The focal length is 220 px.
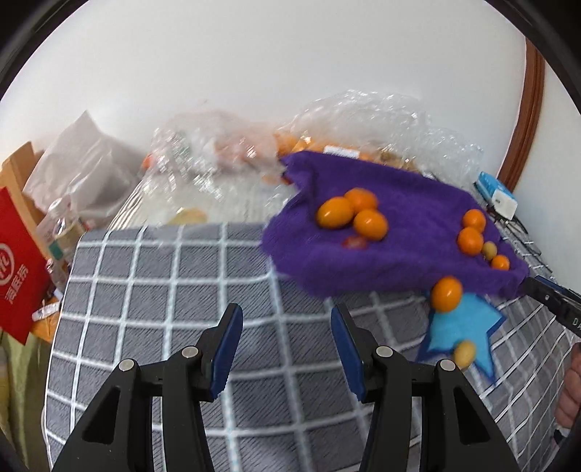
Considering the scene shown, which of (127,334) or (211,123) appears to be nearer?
(127,334)

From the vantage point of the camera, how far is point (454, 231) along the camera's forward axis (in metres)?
0.27

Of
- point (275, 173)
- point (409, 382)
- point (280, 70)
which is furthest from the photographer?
point (280, 70)

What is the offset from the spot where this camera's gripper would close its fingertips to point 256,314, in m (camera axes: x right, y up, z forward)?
(-0.023, -0.012, 0.031)

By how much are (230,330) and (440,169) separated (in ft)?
1.50

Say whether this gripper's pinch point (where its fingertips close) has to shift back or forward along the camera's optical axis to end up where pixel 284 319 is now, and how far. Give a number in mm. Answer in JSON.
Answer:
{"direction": "forward", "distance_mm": 29}

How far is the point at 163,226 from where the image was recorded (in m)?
0.20

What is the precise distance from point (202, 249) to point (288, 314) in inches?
3.79

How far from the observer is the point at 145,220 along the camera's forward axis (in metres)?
0.20

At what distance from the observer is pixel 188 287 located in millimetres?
169

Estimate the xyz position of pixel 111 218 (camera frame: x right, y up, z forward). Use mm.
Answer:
(-336, 63, 327)

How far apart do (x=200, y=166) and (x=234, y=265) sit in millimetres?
139

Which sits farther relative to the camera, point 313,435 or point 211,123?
point 211,123

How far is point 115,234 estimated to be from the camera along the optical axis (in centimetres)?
17.9

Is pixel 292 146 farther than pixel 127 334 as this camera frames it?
Yes

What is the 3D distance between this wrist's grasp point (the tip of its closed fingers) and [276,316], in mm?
33

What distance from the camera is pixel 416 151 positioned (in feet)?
1.15

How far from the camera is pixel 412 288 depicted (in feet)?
0.60

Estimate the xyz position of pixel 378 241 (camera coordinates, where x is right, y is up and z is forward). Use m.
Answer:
(0.098, 0.010, 0.226)

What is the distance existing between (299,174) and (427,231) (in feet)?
0.60

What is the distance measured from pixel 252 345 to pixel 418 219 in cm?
26.8

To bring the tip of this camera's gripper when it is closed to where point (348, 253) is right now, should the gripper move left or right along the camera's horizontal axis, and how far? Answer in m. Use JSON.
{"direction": "right", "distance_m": 0.045}

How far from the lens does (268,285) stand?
17.8cm

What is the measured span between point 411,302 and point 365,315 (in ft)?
0.17

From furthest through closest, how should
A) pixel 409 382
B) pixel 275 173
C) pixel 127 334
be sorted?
1. pixel 275 173
2. pixel 127 334
3. pixel 409 382

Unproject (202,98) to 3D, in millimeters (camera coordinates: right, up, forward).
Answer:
(-162, 294, 333)

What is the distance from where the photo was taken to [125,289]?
0.15 m
